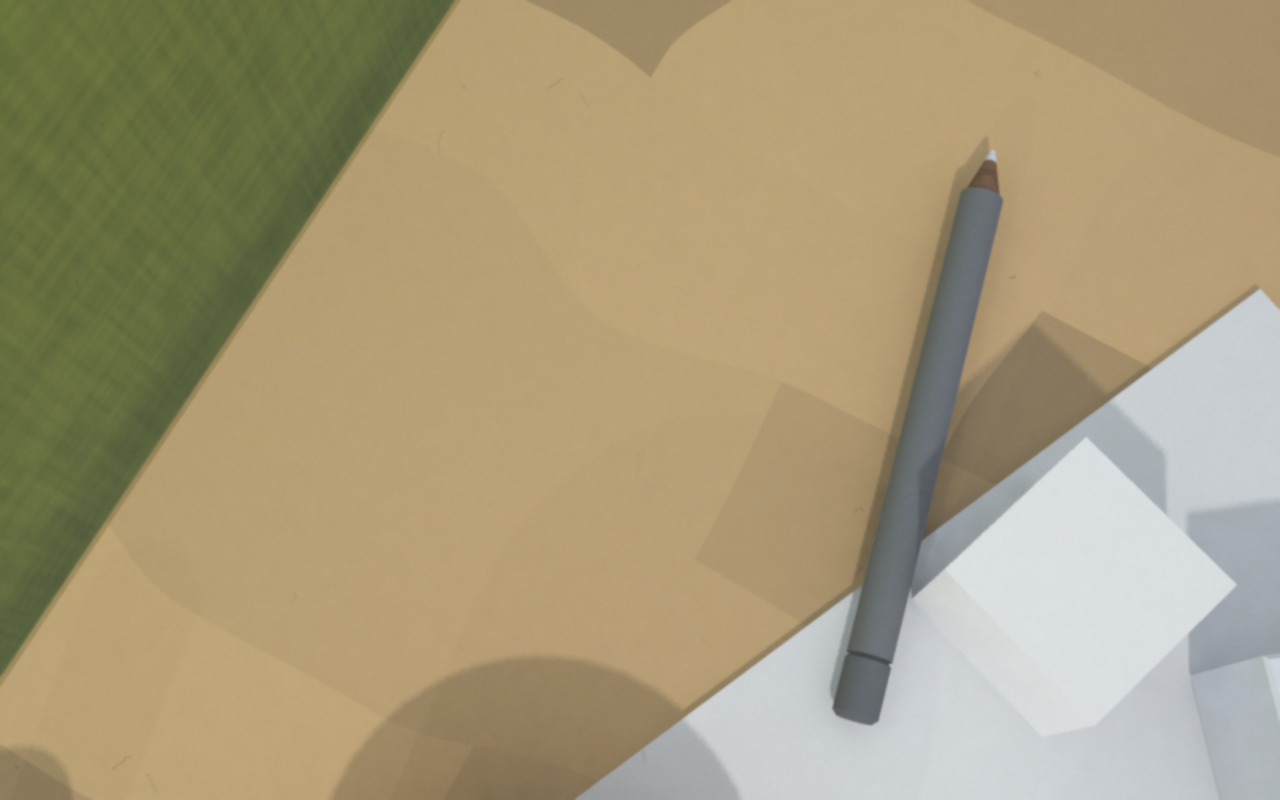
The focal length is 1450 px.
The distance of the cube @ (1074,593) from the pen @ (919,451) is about 4.7 centimetres.
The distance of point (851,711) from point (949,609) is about 2.7 centimetres.
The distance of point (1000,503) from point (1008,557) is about 4.1 centimetres.
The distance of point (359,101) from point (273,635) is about 46.0 centimetres.
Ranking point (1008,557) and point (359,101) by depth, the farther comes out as point (359,101).
